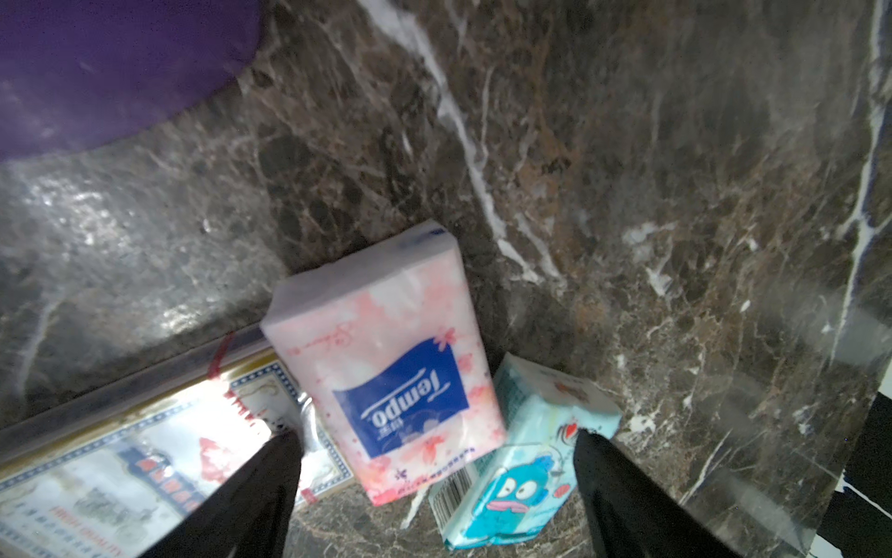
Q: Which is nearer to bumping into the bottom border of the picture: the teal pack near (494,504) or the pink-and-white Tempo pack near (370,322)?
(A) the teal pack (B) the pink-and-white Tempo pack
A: A
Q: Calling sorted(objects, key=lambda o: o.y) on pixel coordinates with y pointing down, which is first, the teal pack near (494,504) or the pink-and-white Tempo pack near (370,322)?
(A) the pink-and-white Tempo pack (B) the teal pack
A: A
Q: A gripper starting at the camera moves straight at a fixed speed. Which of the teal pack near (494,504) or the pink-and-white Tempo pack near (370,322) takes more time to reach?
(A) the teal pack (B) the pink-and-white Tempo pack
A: A
